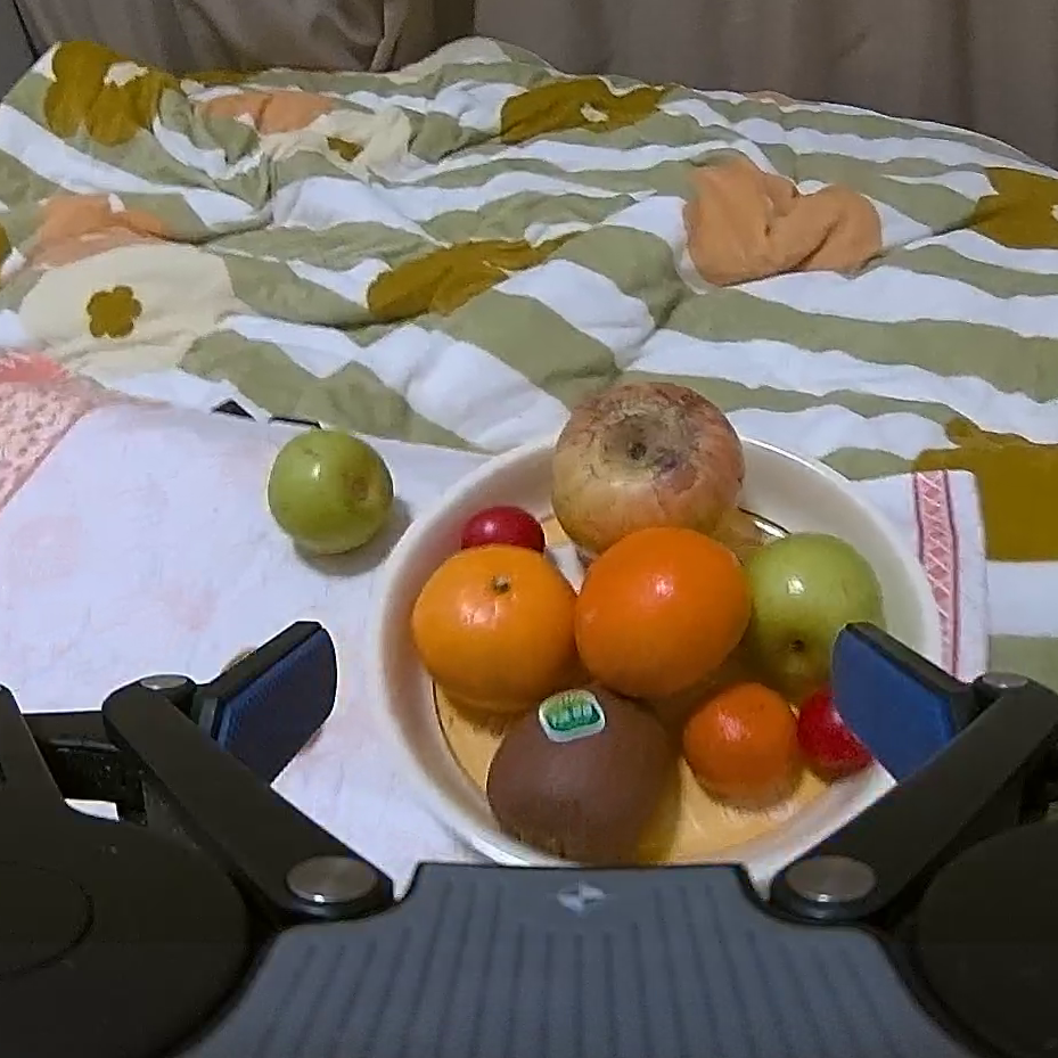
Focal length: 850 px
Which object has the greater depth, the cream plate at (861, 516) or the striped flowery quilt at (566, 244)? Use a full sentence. Between the striped flowery quilt at (566, 244) and the cream plate at (861, 516), the one that lies farther from the camera is the striped flowery quilt.
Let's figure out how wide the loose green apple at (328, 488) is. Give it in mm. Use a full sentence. A gripper closing on the loose green apple at (328, 488) needs an opening of about 53 mm.
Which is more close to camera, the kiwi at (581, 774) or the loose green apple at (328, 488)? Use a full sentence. The nearer to the camera, of the kiwi at (581, 774) and the loose green apple at (328, 488), is the kiwi.
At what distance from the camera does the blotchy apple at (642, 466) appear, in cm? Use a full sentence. Seen from the camera, the blotchy apple at (642, 466) lies at a depth of 29.7 cm.
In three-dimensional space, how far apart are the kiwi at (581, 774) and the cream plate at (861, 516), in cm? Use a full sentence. Taking depth into account, the kiwi at (581, 774) and the cream plate at (861, 516) are 15.3 cm apart.
